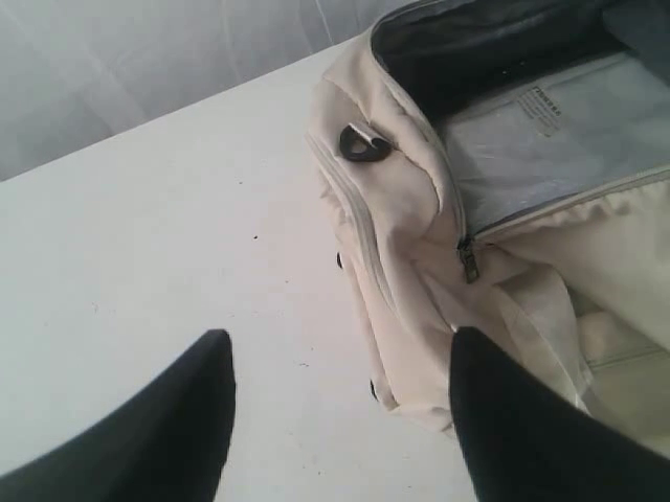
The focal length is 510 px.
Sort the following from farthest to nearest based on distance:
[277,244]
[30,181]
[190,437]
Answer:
[30,181] → [277,244] → [190,437]

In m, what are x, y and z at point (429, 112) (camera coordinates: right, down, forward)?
(0.091, -0.108, 0.485)

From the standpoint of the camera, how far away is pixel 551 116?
0.446m

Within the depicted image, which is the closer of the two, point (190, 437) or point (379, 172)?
point (190, 437)

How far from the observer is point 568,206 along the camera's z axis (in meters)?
0.313

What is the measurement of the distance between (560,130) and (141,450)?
0.438 m

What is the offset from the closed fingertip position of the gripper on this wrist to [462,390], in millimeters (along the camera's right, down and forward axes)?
(28, 5, -1)

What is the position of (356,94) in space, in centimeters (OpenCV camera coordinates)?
(1.8, -10.2, 39.3)

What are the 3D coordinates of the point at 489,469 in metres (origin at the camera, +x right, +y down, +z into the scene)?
(0.031, 0.047, 0.102)

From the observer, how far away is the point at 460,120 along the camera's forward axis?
1.550 ft

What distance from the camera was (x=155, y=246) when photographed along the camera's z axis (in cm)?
59.0

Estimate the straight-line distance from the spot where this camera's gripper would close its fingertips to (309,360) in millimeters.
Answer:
352

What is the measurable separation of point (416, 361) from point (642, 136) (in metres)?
0.257

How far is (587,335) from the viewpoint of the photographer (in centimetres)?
33.0

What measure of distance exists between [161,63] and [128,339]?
42.3 centimetres

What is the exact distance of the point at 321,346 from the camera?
18.28 inches

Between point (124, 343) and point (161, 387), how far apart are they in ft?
1.570

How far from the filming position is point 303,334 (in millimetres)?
477

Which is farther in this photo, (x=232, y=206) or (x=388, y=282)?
(x=232, y=206)

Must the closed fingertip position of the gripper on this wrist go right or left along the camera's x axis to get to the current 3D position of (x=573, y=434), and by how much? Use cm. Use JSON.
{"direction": "right", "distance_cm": 3.3}

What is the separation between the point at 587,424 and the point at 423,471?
1.124ft

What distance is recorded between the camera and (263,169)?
61.8 cm

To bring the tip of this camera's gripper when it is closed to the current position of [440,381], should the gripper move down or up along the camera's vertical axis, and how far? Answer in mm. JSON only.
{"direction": "down", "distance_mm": 67}

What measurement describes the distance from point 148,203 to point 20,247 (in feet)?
0.557

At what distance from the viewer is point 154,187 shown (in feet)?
2.123

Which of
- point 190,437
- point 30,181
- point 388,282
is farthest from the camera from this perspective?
point 30,181

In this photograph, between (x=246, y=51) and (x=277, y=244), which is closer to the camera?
(x=277, y=244)
